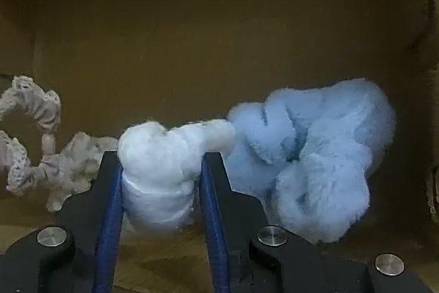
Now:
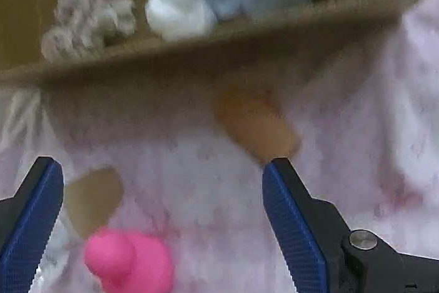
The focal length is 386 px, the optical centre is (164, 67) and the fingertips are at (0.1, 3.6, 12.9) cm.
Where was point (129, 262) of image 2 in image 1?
out of view
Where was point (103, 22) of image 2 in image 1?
[86, 164]
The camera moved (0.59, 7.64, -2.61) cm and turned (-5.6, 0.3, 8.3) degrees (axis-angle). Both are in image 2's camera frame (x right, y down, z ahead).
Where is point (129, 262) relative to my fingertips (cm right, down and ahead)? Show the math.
Match in image 1: out of view, so can't triangulate
Estimated depth ≈ 17.9 cm
Right of the camera ≈ -1.8 cm
Down from the camera ≈ 10.0 cm
From the fingertips = (right, down, depth) - fingertips = (-1.8, 10.0, 17.9) - (0.1, 3.6, 12.9) = (-1.9, 6.4, 5.0) cm
Between the fingers? no
